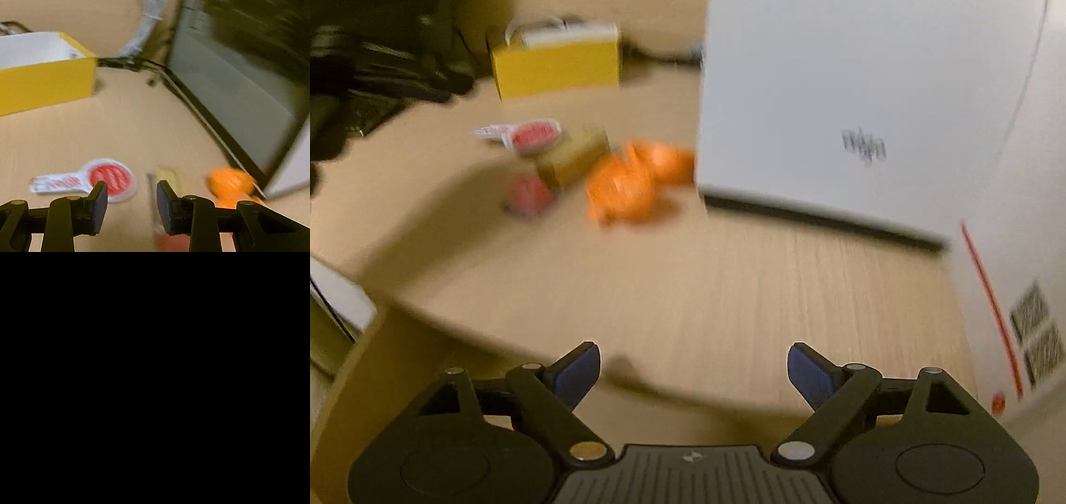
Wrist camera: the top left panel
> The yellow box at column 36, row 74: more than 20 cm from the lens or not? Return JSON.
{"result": true}
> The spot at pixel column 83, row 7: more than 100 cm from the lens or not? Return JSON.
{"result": false}
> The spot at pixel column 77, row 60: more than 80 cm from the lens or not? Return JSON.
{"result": false}
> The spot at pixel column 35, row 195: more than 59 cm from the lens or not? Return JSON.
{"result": false}
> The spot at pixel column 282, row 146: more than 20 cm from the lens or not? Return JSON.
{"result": true}
